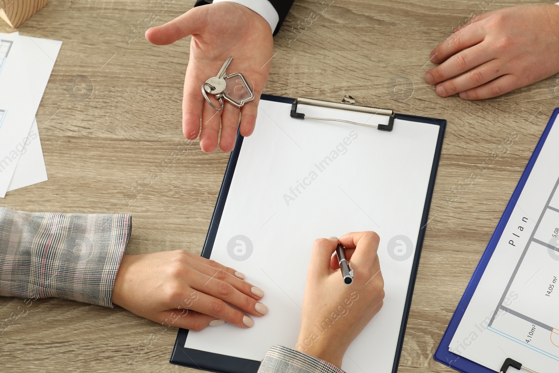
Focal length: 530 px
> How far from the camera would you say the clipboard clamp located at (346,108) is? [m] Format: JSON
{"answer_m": 0.622}
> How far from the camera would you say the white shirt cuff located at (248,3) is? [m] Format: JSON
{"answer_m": 0.666}
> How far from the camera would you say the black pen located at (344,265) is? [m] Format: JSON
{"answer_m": 0.530}
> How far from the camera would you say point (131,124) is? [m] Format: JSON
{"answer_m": 0.636}
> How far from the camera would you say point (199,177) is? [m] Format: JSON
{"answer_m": 0.607}
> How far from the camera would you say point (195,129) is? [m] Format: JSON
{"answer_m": 0.584}
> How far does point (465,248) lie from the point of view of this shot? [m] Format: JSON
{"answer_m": 0.570}
